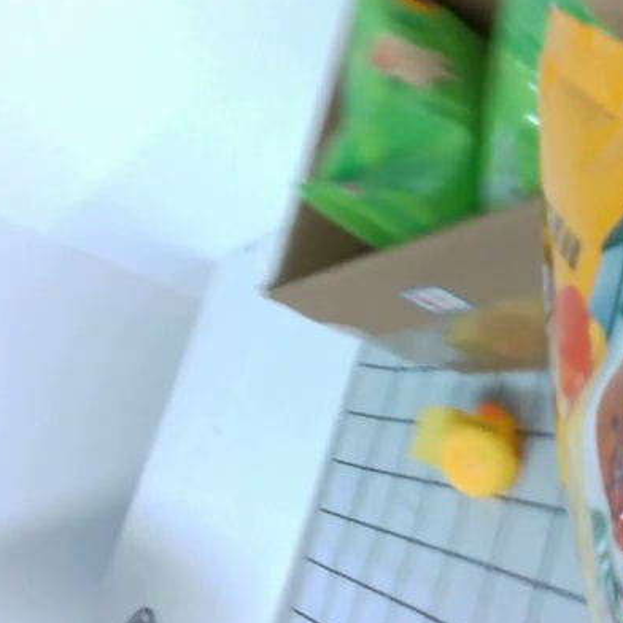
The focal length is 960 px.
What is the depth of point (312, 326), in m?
0.923
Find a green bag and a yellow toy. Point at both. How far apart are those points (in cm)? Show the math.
Green bag: pixel (396, 175), depth ≈ 49.8 cm
Yellow toy: pixel (474, 448), depth ≈ 55.2 cm
Difference in the image plane ≈ 15.2 cm
Depth difference = 55.2 − 49.8 = 5.4 cm
Total distance = √(difference in the image plane² + depth difference²) = √(15.2² + 5.4²) = 16.1 cm
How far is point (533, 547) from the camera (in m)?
0.516
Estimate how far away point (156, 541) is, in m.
1.097
